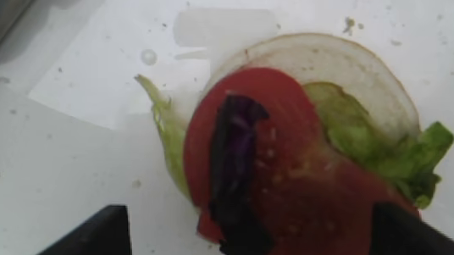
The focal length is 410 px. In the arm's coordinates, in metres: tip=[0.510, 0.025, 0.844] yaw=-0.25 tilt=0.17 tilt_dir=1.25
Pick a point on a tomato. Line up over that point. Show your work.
Tomato: pixel (294, 199)
Where the gripper would land: (250, 208)
Offset right in the picture ≈ 0.016 m
Offset up in the picture ≈ 0.003 m
Picture right, in the arm's axes = (cos(yaw), sin(yaw)) = (cos(-0.25), sin(-0.25)) = (0.969, -0.247)
Picture up, in the arm's axes = (-sin(yaw), cos(yaw)) = (0.247, 0.969)
Move = offset right × picture right + offset up × picture up = 0.016 × (0.969, -0.247) + 0.003 × (0.247, 0.969) = (0.016, -0.001) m
New position = tip + move = (0.510, 0.025) + (0.016, -0.001) = (0.526, 0.024) m
Length of the move = √(0.016² + (-0.001)²) = 0.016 m
Lined up already (within 0.02 m)? 0.016 < 0.02, so yes
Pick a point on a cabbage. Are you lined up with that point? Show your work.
Cabbage: pixel (236, 177)
Where the gripper would land: (250, 208)
Offset right in the picture ≈ -0.004 m
Offset up in the picture ≈ 0.013 m
Picture right, in the arm's axes = (cos(yaw), sin(yaw)) = (cos(-0.25), sin(-0.25)) = (0.969, -0.247)
Picture up, in the arm's axes = (-sin(yaw), cos(yaw)) = (0.247, 0.969)
Move = offset right × picture right + offset up × picture up = -0.004 × (0.969, -0.247) + 0.013 × (0.247, 0.969) = (-0.001, 0.014) m
New position = tip + move = (0.510, 0.025) + (-0.001, 0.014) = (0.509, 0.039) m
Length of the move = √((-0.001)² + 0.014²) = 0.014 m
Lined up (within 0.02 m)? 0.014 < 0.02, so yes
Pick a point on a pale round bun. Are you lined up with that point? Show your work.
Pale round bun: pixel (362, 80)
Where the gripper would land: (250, 208)
Offset right in the picture ≈ 0.041 m
Offset up in the picture ≈ 0.042 m
Picture right, in the arm's axes = (cos(yaw), sin(yaw)) = (cos(-0.25), sin(-0.25)) = (0.969, -0.247)
Picture up, in the arm's axes = (-sin(yaw), cos(yaw)) = (0.247, 0.969)
Move = offset right × picture right + offset up × picture up = 0.041 × (0.969, -0.247) + 0.042 × (0.247, 0.969) = (0.050, 0.031) m
New position = tip + move = (0.510, 0.025) + (0.050, 0.031) = (0.560, 0.056) m
Length of the move = √(0.050² + 0.031²) = 0.059 m
Lined up (within 0.02 m)? 0.059 ≥ 0.02, so no
